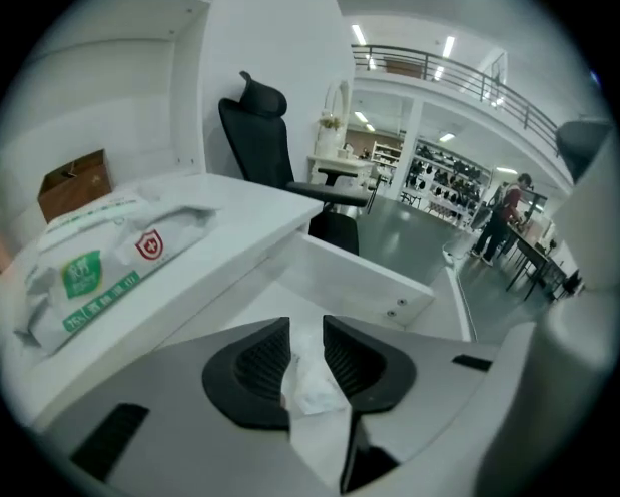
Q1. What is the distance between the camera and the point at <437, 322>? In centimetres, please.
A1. Looking through the camera, the point at <437, 322> is about 13.8 cm away.

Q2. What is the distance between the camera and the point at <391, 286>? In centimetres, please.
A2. Looking through the camera, the point at <391, 286> is about 19.7 cm away.

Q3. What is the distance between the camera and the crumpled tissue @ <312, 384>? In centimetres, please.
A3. Looking through the camera, the crumpled tissue @ <312, 384> is about 13.5 cm away.

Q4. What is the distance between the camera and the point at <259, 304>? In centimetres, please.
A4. Looking through the camera, the point at <259, 304> is about 21.6 cm away.

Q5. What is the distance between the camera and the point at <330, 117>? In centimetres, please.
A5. Looking through the camera, the point at <330, 117> is about 94.6 cm away.

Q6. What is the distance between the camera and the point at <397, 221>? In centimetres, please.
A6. Looking through the camera, the point at <397, 221> is about 229.2 cm away.

